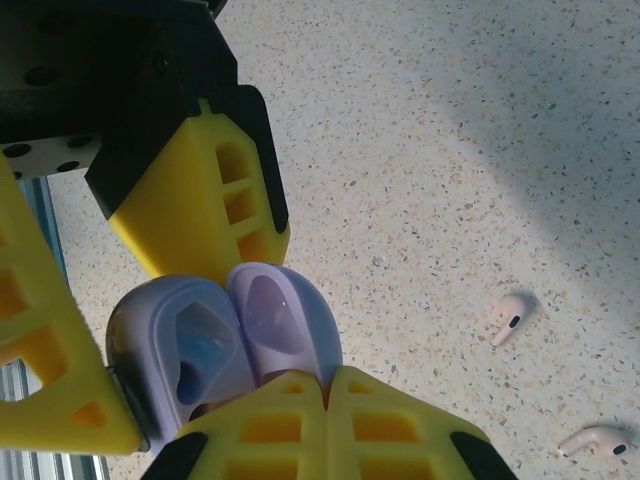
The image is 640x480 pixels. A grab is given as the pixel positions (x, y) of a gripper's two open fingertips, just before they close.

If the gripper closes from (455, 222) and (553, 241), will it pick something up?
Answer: No

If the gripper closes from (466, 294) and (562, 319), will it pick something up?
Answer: Yes

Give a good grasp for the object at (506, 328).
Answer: [[480, 313], [538, 329]]

